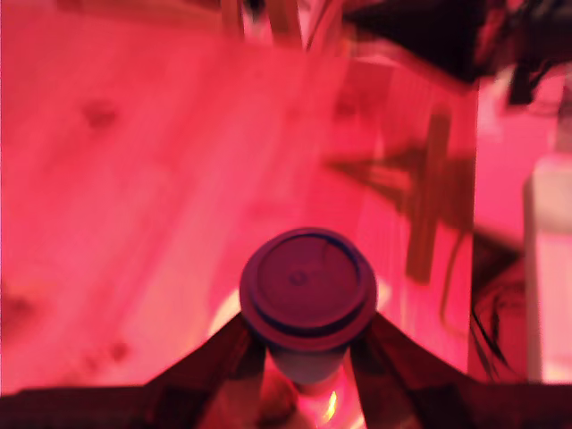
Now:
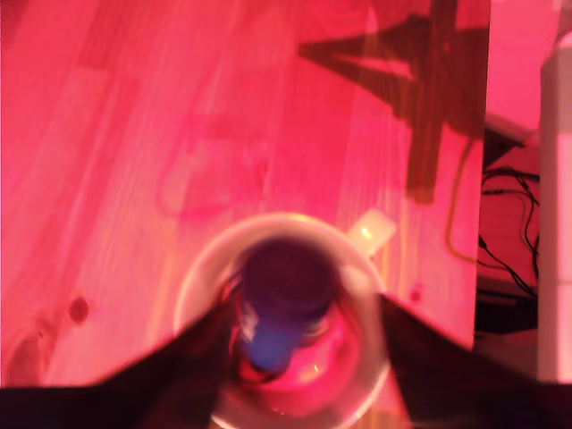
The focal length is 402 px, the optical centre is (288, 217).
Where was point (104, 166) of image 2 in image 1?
[163, 238]
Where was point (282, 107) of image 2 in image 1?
[306, 201]
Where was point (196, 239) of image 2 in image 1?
[228, 300]
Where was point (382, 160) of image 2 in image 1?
[386, 246]
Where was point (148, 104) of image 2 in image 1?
[203, 193]
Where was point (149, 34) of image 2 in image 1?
[209, 144]
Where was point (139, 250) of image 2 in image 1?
[182, 306]
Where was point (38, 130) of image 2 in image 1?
[117, 208]
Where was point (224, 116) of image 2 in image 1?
[260, 205]
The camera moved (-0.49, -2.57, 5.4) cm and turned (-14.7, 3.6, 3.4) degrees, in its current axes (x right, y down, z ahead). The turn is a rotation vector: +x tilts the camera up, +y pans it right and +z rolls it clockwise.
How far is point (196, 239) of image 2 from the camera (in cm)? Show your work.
In image 1: (228, 300)
Lens distortion: small
With the camera's turn undone = (228, 300) rotated by (14.7, -3.6, -3.4) degrees = (205, 200)
Disparity in y = 200 − 239 = -39 px
Pixels from centre = 200 − 217 = -17 px
Depth = (focal length × move down − pixels from centre × move ahead) ÷ disparity = (402 × (-2.57) − (-17) × 5.4) ÷ (-39) = (-1033.14 − (-91.8)) ÷ (-39) = -941.34 ÷ (-39) = 24.1 cm
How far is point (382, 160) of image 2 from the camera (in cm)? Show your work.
In image 1: (386, 246)
Lens distortion: small
With the camera's turn undone = (386, 246) rotated by (14.7, -3.6, -3.4) degrees = (359, 137)
Disparity in x = 359 − 382 = -23 px
Pixels from centre = 359 − 288 = 71 px
Depth = (focal length × move right − pixels from centre × move ahead) ÷ disparity = (402 × (-0.49) − 71 × 5.4) ÷ (-23) = (-196.98 − 383.4) ÷ (-23) = -580.38 ÷ (-23) = 25.2 cm
